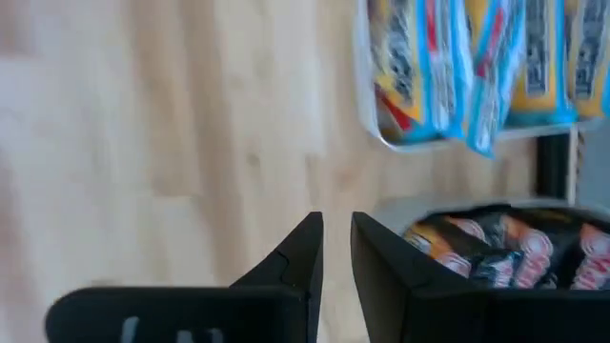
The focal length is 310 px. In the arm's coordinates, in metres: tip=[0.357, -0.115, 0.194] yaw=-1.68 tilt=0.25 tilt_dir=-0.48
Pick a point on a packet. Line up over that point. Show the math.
Packet: pixel (589, 49)
Going straight down, the gripper lands at: (301, 166)
Offset right in the image ≈ 0.206 m
Offset up in the image ≈ 0.095 m
Image right, in the arm's axes = (cos(yaw), sin(yaw)) = (cos(-1.68), sin(-1.68)) = (-0.109, -0.994)
Image up, in the arm's axes = (-sin(yaw), cos(yaw)) = (0.994, -0.109)
Move = offset right × image right + offset up × image up = 0.206 × (-0.109, -0.994) + 0.095 × (0.994, -0.109) = (0.072, -0.215) m
New position = tip + move = (0.357, -0.115) + (0.072, -0.215) = (0.429, -0.330) m
Distance to move = √(0.072² + (-0.215)²) = 0.227 m
Lined up to begin with (within 0.02 m)? 0.227 ≥ 0.02, so no
